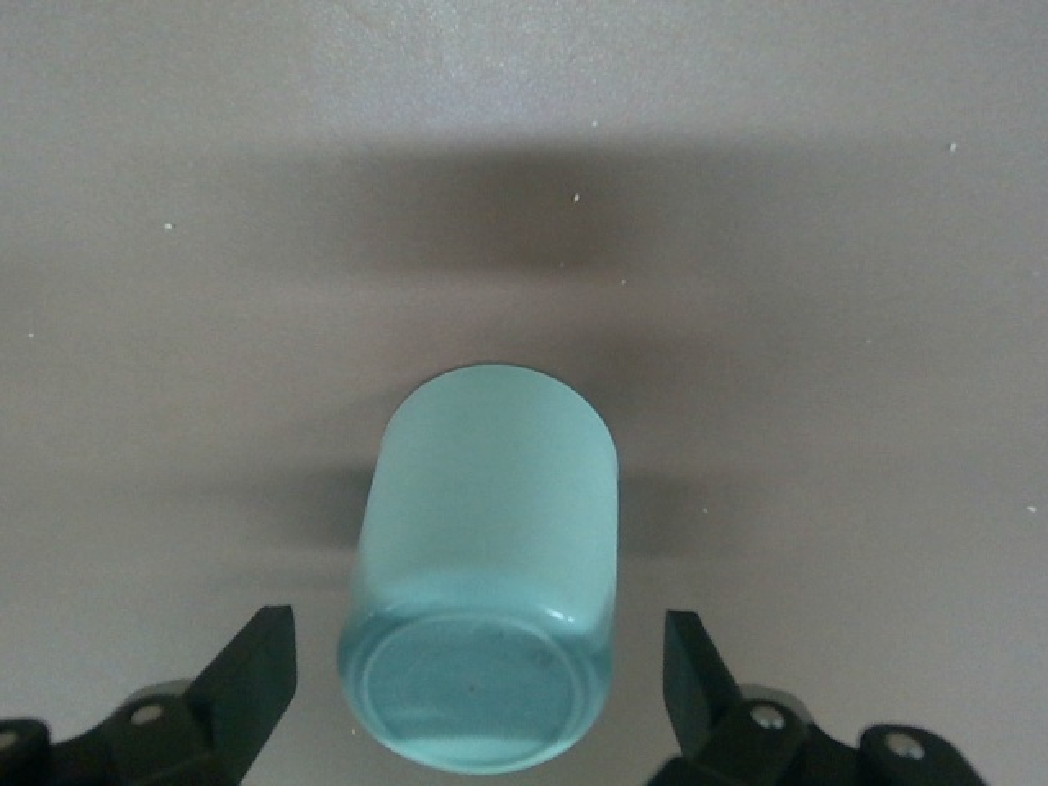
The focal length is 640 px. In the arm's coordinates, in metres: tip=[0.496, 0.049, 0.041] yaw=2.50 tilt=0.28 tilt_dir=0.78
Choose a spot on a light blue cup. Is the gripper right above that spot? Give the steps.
Light blue cup: pixel (475, 647)
Spot straight below the gripper: (486, 626)
Error right in the picture ≈ 0.003 m
Error up in the picture ≈ 0.028 m (as if seen from straight overhead; perspective puts the point's pixel below the landing spot)
Picture right, in the arm's axes = (cos(yaw), sin(yaw)) = (cos(2.50), sin(2.50)) = (-0.801, 0.598)
Picture up, in the arm's axes = (-sin(yaw), cos(yaw)) = (-0.598, -0.801)
Move = error right * picture right + error up * picture up = 0.003 * (-0.801, 0.598) + 0.028 * (-0.598, -0.801) = (-0.019, -0.021) m
New position = tip + move = (0.496, 0.049) + (-0.019, -0.021) = (0.477, 0.028) m
Distance to move = sqrt((-0.019)^2 + (-0.021)^2) = 0.028 m
Lined up (within 0.02 m)? 0.028 >= 0.02, so no
